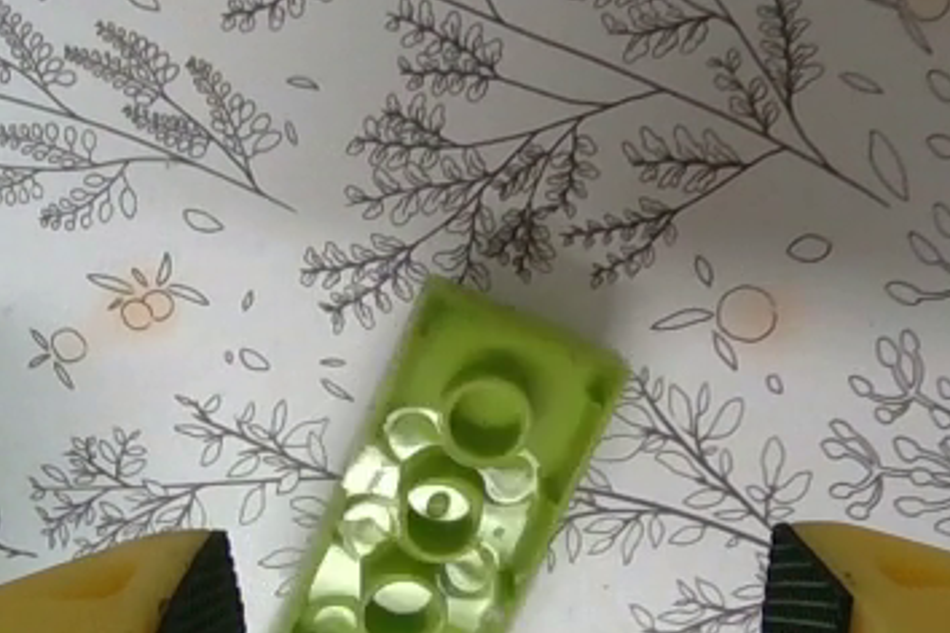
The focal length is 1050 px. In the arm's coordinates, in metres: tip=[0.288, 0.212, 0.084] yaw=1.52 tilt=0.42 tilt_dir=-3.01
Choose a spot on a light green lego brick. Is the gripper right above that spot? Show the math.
Light green lego brick: at (492, 411)
Going straight down, the gripper lands at: (529, 422)
Gap right in the image ≈ -0.006 m
Gap up in the image ≈ 0.002 m
Image right, in the arm's axes = (cos(yaw), sin(yaw)) = (cos(1.52), sin(1.52)) = (0.051, 0.999)
Image up, in the arm's axes = (-sin(yaw), cos(yaw)) = (-0.999, 0.051)
Move = gap right × image right + gap up × image up = -0.006 × (0.051, 0.999) + 0.002 × (-0.999, 0.051) = (-0.002, -0.006) m
Target = tip + move = (0.288, 0.212) + (-0.002, -0.006) = (0.286, 0.206) m
Length of the move = √((-0.002)² + (-0.006)²) = 0.006 m
Lined up (within 0.02 m)? 0.006 < 0.02, so yes
